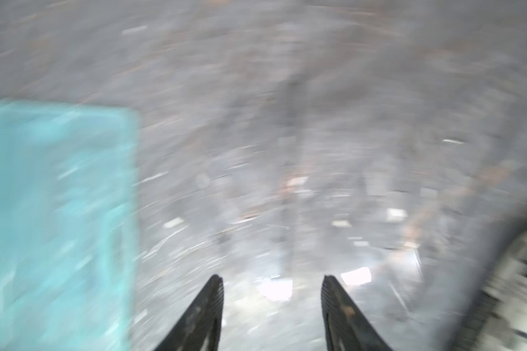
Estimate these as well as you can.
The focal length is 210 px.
Query: Q: how far are the fingertips from the blue case near <65, 242> in centimeters?
Result: approximately 26.4 centimetres
